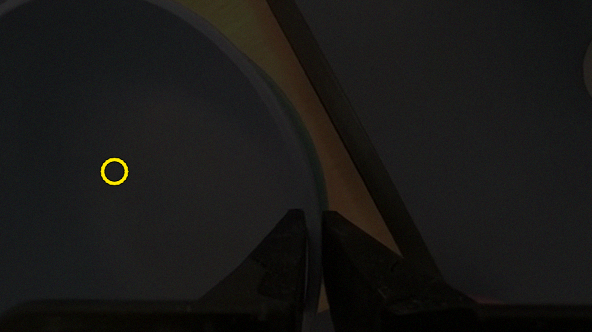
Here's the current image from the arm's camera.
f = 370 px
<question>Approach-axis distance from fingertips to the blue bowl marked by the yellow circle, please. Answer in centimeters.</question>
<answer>Around 4.1 centimetres forward.</answer>
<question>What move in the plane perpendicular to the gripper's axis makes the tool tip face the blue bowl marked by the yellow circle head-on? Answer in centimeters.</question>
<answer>7.4 centimetres to the left and 0.0 centimetres up, then it's aligned.</answer>
